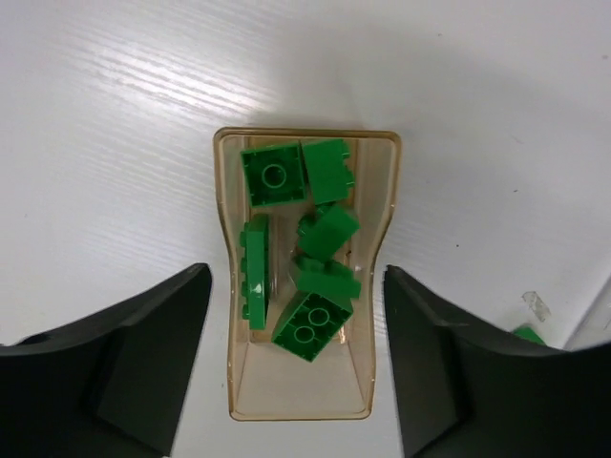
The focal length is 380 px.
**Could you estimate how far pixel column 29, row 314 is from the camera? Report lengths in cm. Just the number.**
25.5

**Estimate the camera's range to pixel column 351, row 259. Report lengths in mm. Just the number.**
249

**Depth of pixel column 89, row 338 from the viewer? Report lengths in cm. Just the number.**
7.7

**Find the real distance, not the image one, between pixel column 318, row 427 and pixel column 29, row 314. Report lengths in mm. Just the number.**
229

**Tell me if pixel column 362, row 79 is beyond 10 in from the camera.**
nope

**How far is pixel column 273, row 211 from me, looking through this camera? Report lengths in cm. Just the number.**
23.4

